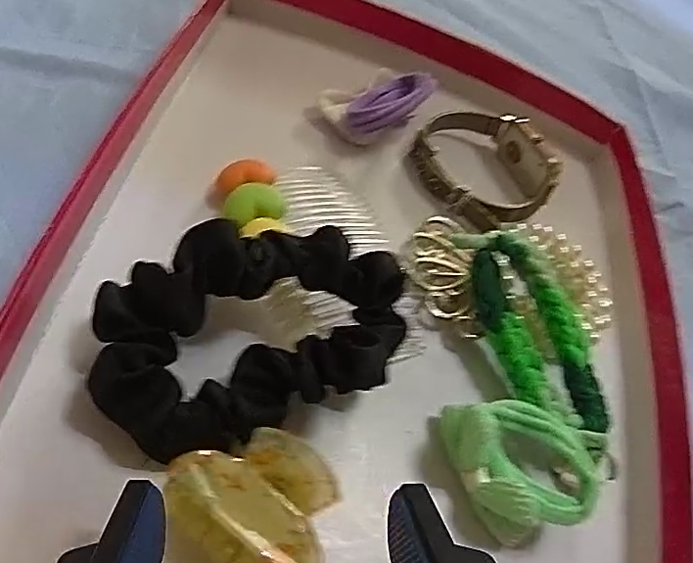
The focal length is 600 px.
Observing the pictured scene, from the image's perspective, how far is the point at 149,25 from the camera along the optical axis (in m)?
0.24

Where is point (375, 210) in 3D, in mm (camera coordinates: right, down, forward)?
(11, -27, 223)

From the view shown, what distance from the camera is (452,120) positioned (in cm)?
26.0

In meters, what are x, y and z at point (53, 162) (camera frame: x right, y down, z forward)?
(-0.099, -0.043, 0.188)

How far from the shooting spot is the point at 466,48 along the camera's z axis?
0.907 feet

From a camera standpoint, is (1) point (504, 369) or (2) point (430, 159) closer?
(1) point (504, 369)

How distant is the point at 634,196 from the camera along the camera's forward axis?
0.865ft

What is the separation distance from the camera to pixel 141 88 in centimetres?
18.2

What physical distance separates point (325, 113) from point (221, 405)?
0.459ft

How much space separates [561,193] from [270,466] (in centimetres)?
20.3

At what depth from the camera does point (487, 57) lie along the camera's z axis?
0.911 feet

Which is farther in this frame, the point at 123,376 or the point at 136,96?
the point at 136,96

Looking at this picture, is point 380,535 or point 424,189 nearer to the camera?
point 380,535

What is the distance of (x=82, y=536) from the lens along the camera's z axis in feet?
0.42

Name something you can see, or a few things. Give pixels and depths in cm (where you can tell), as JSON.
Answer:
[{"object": "purple hair tie", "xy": [383, 96]}, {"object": "green braided band", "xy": [538, 327]}, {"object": "watch", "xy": [488, 165], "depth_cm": 26.4}, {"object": "comb", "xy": [332, 211]}, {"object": "black scrunchie", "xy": [240, 343]}]

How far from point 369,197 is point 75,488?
14.6 cm

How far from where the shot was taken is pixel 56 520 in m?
0.13

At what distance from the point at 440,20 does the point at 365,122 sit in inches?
5.20
